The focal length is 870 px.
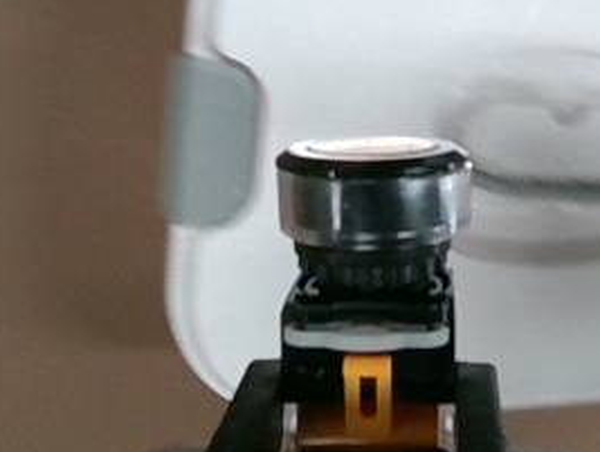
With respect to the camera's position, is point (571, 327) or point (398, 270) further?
point (571, 327)

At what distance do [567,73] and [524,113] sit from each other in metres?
0.027

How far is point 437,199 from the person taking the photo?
142 mm

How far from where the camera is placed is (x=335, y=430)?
0.476 ft

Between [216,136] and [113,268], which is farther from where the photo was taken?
[113,268]

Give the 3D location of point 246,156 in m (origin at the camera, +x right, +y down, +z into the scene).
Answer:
(-0.020, -0.027, 0.342)

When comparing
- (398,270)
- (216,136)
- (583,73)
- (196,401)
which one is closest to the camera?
(398,270)

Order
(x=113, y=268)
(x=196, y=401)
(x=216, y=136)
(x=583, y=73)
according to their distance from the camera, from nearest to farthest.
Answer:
(x=216, y=136)
(x=583, y=73)
(x=113, y=268)
(x=196, y=401)

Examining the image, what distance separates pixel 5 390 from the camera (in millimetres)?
510

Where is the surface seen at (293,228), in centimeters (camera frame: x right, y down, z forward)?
(-0.1, 0.0, 14.8)

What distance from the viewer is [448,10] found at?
0.346m

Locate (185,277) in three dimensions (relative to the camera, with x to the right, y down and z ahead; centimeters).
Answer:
(-4.4, 1.9, 35.6)

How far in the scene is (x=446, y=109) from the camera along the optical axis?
0.358 metres

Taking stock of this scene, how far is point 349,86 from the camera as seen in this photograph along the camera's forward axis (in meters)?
0.346

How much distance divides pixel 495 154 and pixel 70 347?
0.884 feet

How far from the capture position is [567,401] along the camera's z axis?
0.417 meters

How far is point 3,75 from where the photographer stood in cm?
46.2

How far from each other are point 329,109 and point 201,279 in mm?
83

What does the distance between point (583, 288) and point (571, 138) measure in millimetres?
73

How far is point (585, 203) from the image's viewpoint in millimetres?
386

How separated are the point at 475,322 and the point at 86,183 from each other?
0.737 ft

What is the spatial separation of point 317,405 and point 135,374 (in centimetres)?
39.3
